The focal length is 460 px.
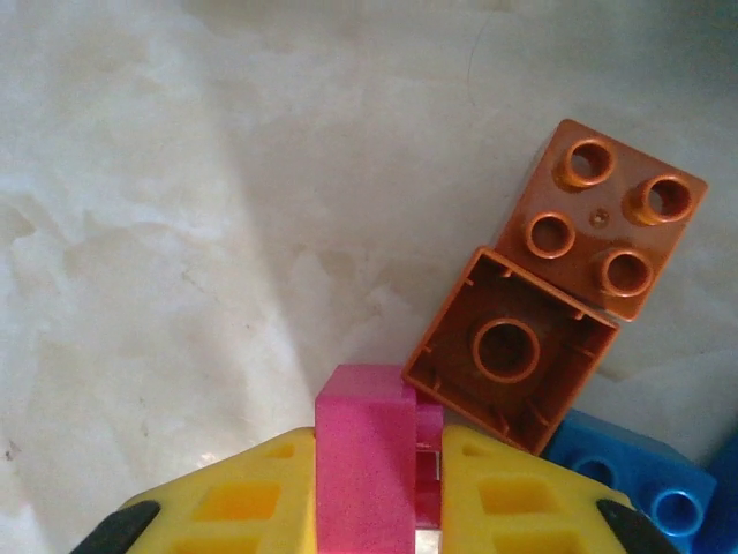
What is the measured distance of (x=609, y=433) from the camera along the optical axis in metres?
0.10

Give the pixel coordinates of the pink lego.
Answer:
(363,444)

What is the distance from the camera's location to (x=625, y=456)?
0.09m

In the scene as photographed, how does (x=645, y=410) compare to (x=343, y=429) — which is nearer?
(x=343, y=429)

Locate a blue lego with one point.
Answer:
(629,491)

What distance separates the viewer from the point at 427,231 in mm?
115

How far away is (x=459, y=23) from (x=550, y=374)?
88 mm

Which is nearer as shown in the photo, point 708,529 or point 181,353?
point 708,529

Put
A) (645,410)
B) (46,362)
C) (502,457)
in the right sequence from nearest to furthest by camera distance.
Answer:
(502,457), (645,410), (46,362)

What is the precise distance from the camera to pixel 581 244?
0.297ft

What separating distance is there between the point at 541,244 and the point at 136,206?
4.19 inches

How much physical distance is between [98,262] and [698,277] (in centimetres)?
15.6

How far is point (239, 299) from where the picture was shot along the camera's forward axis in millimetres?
122

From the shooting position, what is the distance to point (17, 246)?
0.430 feet

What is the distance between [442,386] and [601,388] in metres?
0.04

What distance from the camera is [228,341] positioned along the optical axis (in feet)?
0.40

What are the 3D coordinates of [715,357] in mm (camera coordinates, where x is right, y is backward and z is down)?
(82, -106, 18)

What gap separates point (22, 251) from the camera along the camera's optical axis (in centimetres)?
13.1

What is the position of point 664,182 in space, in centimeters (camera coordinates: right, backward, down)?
(5.7, -8.7, -1.9)
